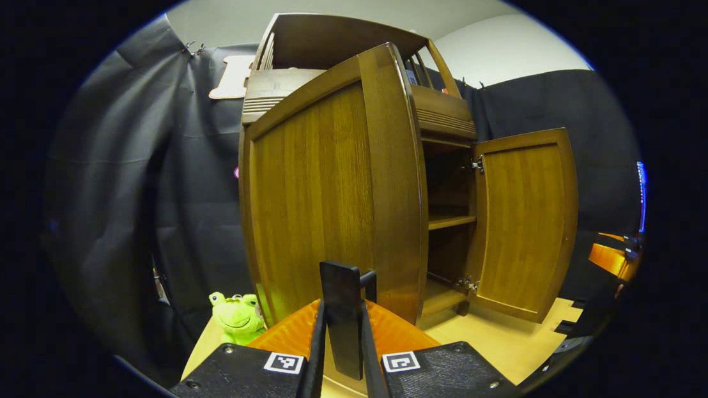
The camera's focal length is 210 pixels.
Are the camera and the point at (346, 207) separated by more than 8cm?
Yep
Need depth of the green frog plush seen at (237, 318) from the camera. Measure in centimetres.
32.2
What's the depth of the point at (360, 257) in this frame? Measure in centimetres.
15.3
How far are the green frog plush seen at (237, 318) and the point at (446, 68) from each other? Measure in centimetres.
100.1
